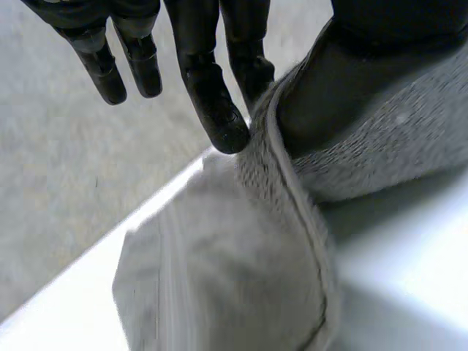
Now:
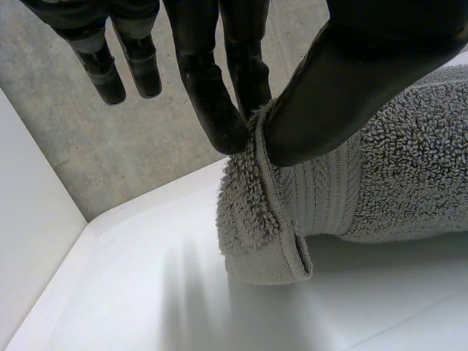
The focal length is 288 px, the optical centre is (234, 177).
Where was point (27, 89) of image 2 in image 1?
out of view
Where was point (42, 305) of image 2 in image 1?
out of view
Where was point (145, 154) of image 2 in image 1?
[30, 246]
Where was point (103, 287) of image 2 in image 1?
out of view
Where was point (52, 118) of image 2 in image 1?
out of view
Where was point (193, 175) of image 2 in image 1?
[93, 249]
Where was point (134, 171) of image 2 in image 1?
[21, 269]
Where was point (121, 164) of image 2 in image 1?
[2, 267]
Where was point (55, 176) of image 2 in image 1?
out of view
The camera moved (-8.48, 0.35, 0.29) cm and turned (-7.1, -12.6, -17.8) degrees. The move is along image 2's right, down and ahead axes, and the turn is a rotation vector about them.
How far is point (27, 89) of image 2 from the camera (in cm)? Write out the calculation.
In image 1: out of view, so can't triangulate
Estimated depth ≈ 56.6 cm
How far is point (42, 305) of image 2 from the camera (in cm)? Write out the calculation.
In image 1: out of view, so can't triangulate
Estimated depth ≈ 36.9 cm
